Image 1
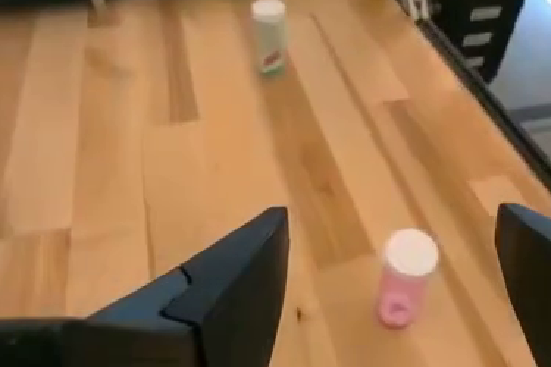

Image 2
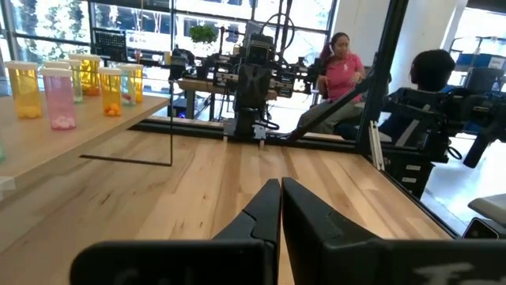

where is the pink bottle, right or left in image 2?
left
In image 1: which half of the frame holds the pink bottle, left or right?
right
